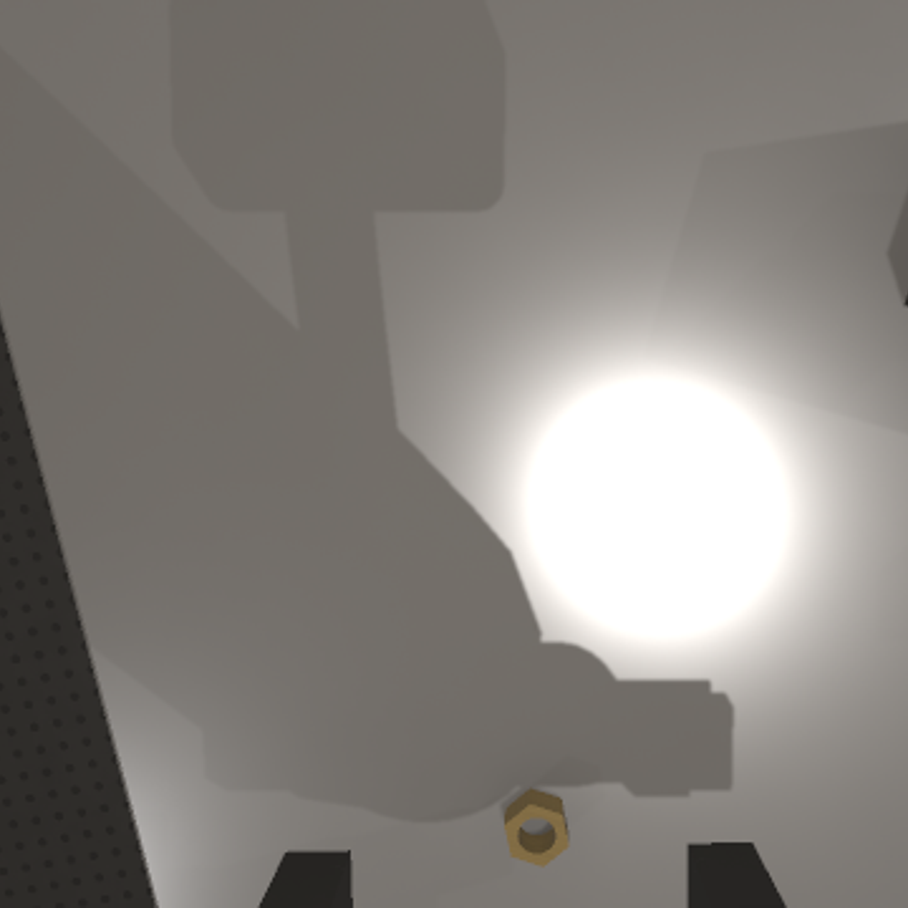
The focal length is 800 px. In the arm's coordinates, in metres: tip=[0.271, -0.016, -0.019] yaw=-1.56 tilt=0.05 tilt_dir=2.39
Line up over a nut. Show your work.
Nut: at (535, 843)
Spot straight below the gripper: (523, 782)
Error right in the picture ≈ 0.003 m
Error up in the picture ≈ -0.012 m
Picture right, in the arm's axes = (cos(yaw), sin(yaw)) = (cos(-1.56), sin(-1.56)) = (0.011, -1.000)
Picture up, in the arm's axes = (-sin(yaw), cos(yaw)) = (1.000, 0.011)
Move = error right × picture right + error up × picture up = 0.003 × (0.011, -1.000) + (-0.012) × (1.000, 0.011) = (-0.012, -0.003) m
Goal = tip + move = (0.271, -0.016) + (-0.012, -0.003) = (0.259, -0.019) m
Length of the move = √((-0.012)² + (-0.003)²) = 0.012 m
Lined up before the move (within 0.02 m)? 0.012 < 0.02, so yes
